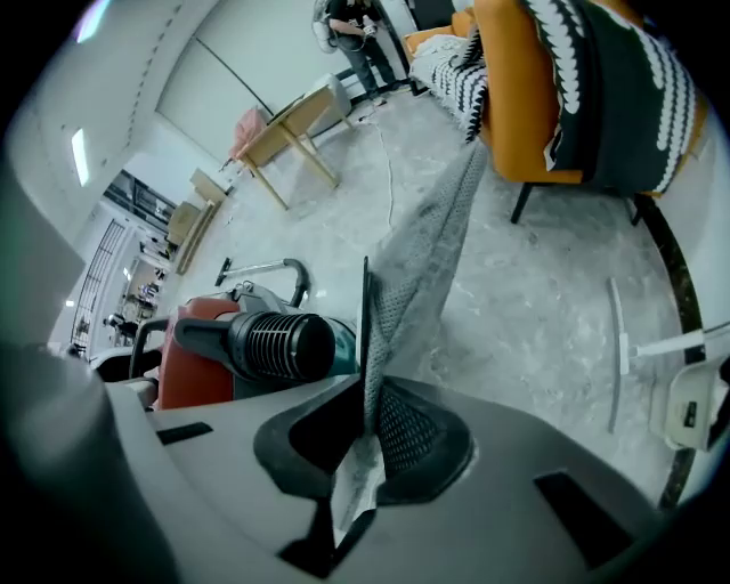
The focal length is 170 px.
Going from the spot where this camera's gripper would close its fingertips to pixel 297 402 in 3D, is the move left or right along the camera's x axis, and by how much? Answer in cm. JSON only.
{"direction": "left", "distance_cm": 2.4}

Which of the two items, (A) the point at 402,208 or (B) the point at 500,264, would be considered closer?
(B) the point at 500,264

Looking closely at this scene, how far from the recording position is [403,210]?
602 mm

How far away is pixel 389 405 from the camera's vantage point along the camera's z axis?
83mm

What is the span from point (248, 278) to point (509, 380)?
1.289 meters

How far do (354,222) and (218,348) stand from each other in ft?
2.218

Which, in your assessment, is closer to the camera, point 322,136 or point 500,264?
point 500,264

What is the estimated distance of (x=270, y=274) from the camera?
33.44 inches

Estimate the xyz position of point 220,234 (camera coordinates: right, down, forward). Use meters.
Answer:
(-1.958, -0.798, 1.874)

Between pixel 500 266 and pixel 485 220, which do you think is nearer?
pixel 500 266

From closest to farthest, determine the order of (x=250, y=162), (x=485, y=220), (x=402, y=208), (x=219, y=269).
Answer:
(x=485, y=220) → (x=402, y=208) → (x=250, y=162) → (x=219, y=269)

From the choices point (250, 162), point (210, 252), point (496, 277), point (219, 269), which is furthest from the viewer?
point (210, 252)

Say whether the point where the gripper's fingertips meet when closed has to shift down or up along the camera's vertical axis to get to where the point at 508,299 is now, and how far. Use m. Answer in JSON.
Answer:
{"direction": "up", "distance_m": 0.037}

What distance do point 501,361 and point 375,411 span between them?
40.3 cm

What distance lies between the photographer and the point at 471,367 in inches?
14.01

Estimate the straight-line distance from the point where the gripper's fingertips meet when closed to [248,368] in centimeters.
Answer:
8.2

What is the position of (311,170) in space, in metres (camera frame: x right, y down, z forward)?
(-0.411, -0.950, 1.142)

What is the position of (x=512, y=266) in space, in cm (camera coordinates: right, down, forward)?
(39.8, -7.2, 38.0)

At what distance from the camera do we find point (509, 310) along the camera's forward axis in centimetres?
35.5

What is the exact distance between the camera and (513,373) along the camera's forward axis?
0.306 metres

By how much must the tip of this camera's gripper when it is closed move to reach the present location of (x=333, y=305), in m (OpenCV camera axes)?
(-0.103, -0.011, 0.488)

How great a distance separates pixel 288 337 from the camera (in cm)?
10.2

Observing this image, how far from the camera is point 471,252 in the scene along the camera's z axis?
0.444m

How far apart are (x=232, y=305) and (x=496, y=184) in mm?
808

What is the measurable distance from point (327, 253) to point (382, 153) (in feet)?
2.247

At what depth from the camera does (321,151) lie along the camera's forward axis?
1.256 meters

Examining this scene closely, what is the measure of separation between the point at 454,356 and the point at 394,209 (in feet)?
1.801
